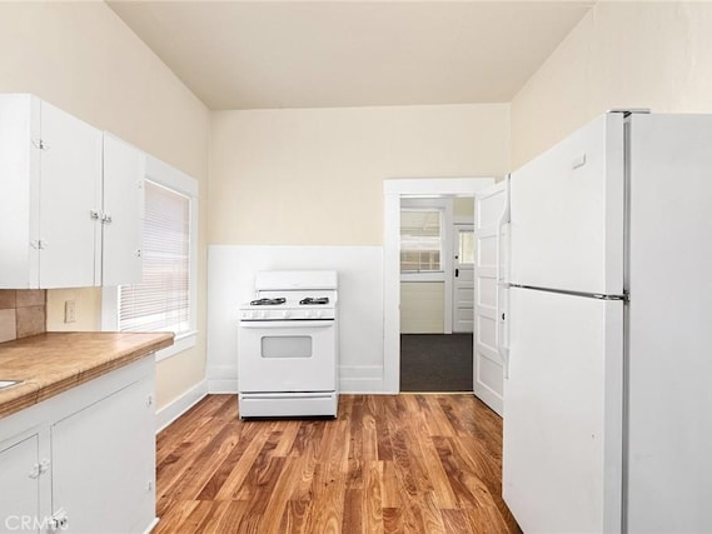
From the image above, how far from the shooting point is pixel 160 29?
2637 mm

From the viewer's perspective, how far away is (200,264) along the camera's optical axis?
3778mm

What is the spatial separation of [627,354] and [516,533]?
3.85 feet

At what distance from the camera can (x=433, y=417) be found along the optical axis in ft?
10.7

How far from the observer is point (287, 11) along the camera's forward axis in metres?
2.45

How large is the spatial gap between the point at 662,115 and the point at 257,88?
3.09 m

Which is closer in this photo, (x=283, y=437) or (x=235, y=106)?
(x=283, y=437)

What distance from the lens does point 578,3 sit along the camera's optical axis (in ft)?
7.71

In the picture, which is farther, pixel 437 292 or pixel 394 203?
pixel 437 292

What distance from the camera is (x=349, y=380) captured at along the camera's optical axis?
3.87m

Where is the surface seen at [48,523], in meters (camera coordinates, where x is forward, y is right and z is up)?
(1.19, -0.88, -0.74)

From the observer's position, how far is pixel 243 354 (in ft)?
10.4

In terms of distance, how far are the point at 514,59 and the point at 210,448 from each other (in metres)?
3.44

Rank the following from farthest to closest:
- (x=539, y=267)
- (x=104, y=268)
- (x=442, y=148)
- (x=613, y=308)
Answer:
(x=442, y=148) > (x=104, y=268) > (x=539, y=267) > (x=613, y=308)

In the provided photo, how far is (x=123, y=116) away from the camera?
2570 millimetres

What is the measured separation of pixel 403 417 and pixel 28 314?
2516mm

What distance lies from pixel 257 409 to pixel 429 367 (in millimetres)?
2357

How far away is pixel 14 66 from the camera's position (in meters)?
1.78

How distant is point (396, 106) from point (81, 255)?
2999 millimetres

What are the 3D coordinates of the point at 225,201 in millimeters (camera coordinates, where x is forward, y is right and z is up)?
(3942, -1241, 621)

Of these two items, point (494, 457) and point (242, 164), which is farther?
point (242, 164)

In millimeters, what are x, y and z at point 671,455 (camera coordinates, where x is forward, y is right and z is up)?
(1127, 875, -524)

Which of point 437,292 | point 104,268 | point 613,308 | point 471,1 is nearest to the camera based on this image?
point 613,308
